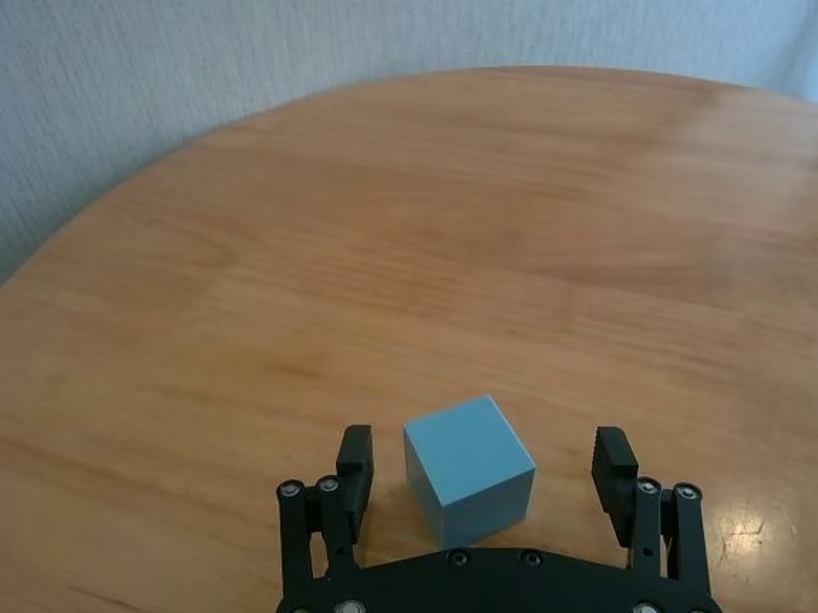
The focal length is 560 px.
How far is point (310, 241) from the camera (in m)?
0.297
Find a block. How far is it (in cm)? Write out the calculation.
Position in the image: (468, 468)
Endpoints: (444, 410), (497, 531)
Span in the image = √((497 - 444)² + (531 - 410)²) = 132 px
True span ≈ 4.1 cm
Distance = focal length · true span / span in the image = 560 · 4.1 / 132 = 17.4 cm
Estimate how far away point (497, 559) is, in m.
0.107
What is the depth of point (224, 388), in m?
0.220
